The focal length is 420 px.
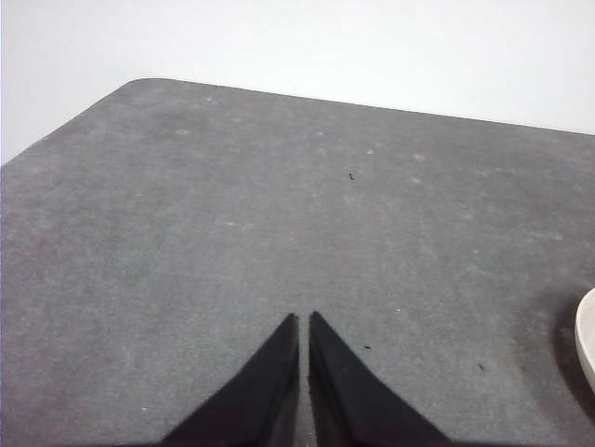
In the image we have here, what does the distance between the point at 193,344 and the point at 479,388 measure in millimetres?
176

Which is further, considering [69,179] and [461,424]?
[69,179]

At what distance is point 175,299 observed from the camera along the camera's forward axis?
28.9 centimetres

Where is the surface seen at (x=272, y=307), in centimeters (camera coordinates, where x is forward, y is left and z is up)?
(29.3, 2.2, -5.8)

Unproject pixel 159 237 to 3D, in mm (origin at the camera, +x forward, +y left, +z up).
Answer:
(346, 119, -10)

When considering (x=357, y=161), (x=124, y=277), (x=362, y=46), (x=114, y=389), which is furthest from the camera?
(x=362, y=46)

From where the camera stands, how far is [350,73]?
691mm

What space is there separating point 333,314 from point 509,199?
0.980ft

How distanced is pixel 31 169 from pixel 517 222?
49.0 centimetres

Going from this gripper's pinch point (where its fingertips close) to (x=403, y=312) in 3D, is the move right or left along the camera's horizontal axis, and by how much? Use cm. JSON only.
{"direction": "right", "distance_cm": 7.0}

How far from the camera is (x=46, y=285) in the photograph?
28.6 cm

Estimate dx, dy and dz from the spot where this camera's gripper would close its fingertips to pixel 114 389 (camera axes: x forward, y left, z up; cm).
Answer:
(10.5, 10.3, -5.9)

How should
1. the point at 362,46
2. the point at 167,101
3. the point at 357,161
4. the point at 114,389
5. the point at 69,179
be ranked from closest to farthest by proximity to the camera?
the point at 114,389 → the point at 69,179 → the point at 357,161 → the point at 167,101 → the point at 362,46

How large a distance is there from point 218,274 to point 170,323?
0.056m

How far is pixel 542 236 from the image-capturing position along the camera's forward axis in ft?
1.389

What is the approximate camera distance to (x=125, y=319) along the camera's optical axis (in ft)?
0.885

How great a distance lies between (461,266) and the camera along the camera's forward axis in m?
0.361

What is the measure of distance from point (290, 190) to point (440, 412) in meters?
0.261

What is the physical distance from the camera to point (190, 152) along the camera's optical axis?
1.597 ft

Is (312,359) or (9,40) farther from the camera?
(9,40)

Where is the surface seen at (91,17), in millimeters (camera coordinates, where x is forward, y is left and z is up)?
(650, 327, 318)

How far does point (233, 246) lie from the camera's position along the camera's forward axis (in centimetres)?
34.7

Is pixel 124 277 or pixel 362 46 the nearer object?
pixel 124 277

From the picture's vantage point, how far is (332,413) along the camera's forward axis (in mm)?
82

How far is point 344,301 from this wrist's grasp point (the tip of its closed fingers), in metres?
0.188

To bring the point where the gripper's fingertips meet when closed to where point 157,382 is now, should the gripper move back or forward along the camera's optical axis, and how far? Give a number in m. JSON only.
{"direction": "forward", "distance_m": 0.112}

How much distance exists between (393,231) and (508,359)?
0.152m
